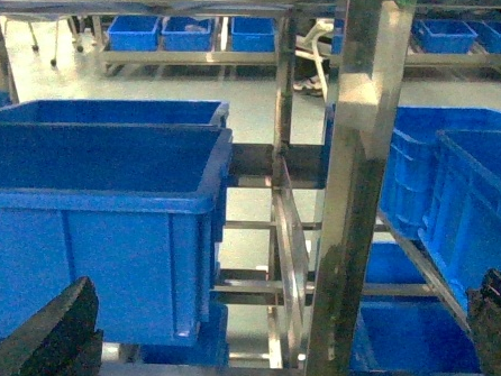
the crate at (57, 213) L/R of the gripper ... left
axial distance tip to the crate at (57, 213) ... 27.2cm
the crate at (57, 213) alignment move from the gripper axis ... left by 18.1cm, down by 15.8cm
